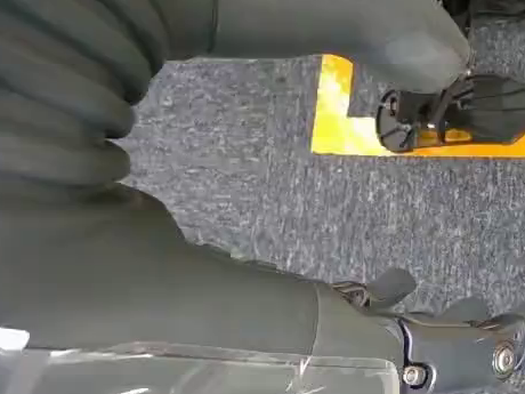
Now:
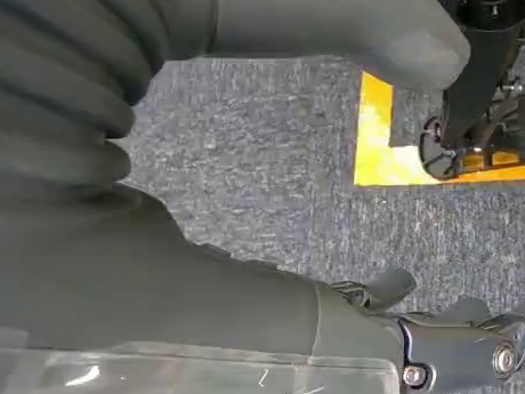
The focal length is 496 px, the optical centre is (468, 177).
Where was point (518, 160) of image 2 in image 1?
[470, 138]
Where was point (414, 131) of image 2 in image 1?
[372, 103]
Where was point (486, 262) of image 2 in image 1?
[434, 234]
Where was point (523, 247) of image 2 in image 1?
[470, 222]
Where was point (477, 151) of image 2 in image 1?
[431, 127]
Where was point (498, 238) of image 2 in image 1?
[446, 211]
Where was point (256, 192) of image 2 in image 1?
[212, 153]
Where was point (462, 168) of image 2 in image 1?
[417, 142]
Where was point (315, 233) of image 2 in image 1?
[270, 197]
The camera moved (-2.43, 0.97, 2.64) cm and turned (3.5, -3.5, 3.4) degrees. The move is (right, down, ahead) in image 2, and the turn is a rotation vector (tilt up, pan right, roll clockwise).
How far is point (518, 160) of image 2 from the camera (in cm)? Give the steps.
In image 1: (470, 138)
Lens distortion: small
Corrected for the turn = (470, 138) rotated by (-3.5, 3.5, -3.4) degrees = (499, 167)
Disparity in x = 499 − 518 = -19 px
Pixels from centre = 499 − 468 = 31 px
Depth = (focal length × move right − pixels from centre × move ahead) ÷ disparity = (496 × (-2.43) − 31 × 2.64) ÷ (-19) = (-1205.28 − 81.84) ÷ (-19) = -1287.12 ÷ (-19) = 67.7 cm
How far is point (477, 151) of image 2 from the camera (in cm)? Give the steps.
In image 1: (431, 127)
Lens distortion: small
Corrected for the turn = (431, 127) rotated by (-3.5, 3.5, -3.4) degrees = (459, 159)
Disparity in x = 459 − 477 = -18 px
Pixels from centre = 459 − 468 = -9 px
Depth = (focal length × move right − pixels from centre × move ahead) ÷ disparity = (496 × (-2.43) − (-9) × 2.64) ÷ (-18) = (-1205.28 − (-23.76)) ÷ (-18) = -1181.52 ÷ (-18) = 65.6 cm
